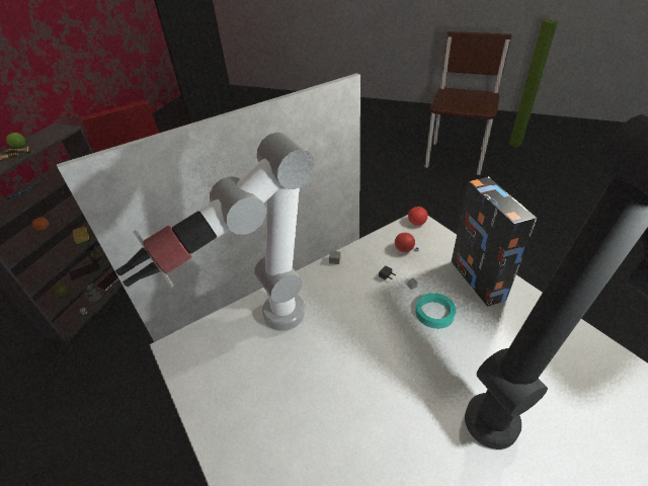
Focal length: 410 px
From this vantage point, how far off is the box at 491,239 (centimetres)?
=> 102.0
If I'm looking through this camera, how far away is the surface at 136,224 (centimetres)?
=> 126.2
What is the distance between the camera and the surface at 79,375 (centimetres)?
=> 193.4
Which is closer to the camera if you compare the surface at 549,338 and the surface at 302,99?
=> surface at 549,338
Depth estimate for the surface at 569,318, please. Answer in centimetres.
=> 61.9
